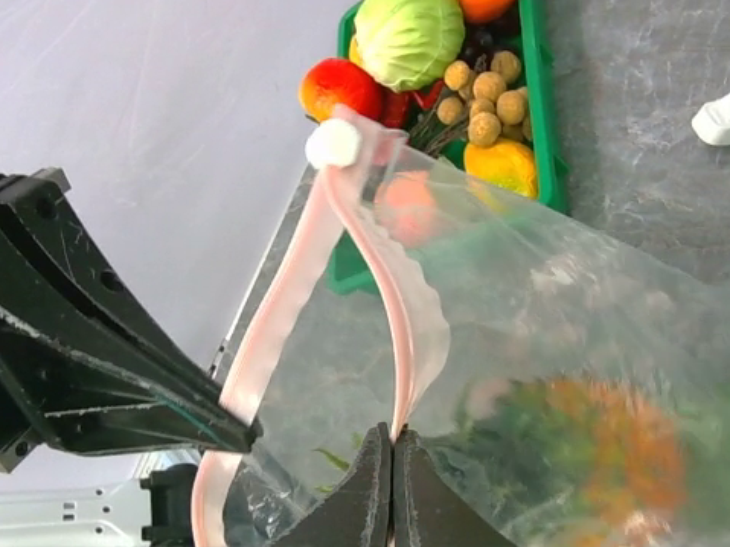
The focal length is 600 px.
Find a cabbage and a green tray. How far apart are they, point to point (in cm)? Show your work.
Cabbage: pixel (407, 31), depth ≈ 49.7 cm
Green tray: pixel (537, 98), depth ≈ 48.4 cm
Gap across the image ≈ 12.2 cm
Depth gap = 49.7 - 48.4 = 1.3 cm
Straight-line distance = √(gap across the image² + depth gap²) = √(12.2² + 1.3²) = 12.3 cm
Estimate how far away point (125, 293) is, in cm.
22.8
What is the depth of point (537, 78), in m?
0.490
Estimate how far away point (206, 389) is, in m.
0.230
